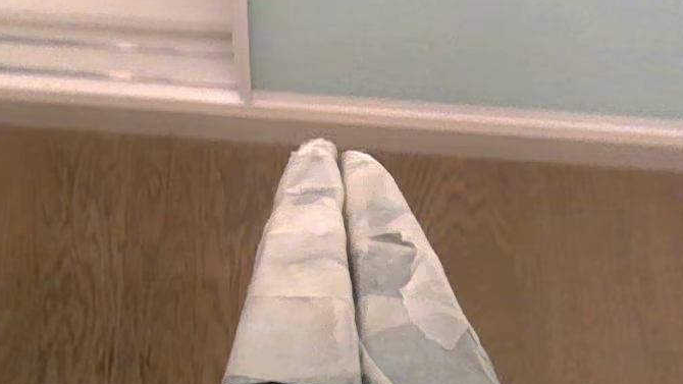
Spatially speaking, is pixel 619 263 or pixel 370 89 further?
pixel 619 263

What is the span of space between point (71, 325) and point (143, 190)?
6.58 inches

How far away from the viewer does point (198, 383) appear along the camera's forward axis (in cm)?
65.1

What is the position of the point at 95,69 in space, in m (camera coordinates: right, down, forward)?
(-0.274, -0.137, 0.708)

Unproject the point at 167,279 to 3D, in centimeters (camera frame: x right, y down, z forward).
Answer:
(-18.8, 9.4, 69.1)

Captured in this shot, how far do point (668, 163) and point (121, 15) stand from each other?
0.66m

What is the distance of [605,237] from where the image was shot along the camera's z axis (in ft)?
2.57

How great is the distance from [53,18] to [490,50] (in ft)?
1.57

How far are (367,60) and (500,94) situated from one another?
150mm

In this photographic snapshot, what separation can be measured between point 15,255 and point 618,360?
0.66 meters

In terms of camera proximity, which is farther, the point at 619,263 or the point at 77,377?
the point at 619,263

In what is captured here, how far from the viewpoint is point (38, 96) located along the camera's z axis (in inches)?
27.66

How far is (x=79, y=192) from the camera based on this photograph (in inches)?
28.29

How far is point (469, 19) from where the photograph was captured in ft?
1.96

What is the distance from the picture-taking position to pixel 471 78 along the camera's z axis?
0.68m

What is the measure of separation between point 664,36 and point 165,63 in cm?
49.6

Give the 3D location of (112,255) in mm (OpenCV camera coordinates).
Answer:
(-250, 69, 694)

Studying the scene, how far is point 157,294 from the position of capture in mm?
682

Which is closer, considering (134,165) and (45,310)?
(45,310)

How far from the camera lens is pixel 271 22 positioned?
0.60 meters

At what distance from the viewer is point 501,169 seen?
798mm
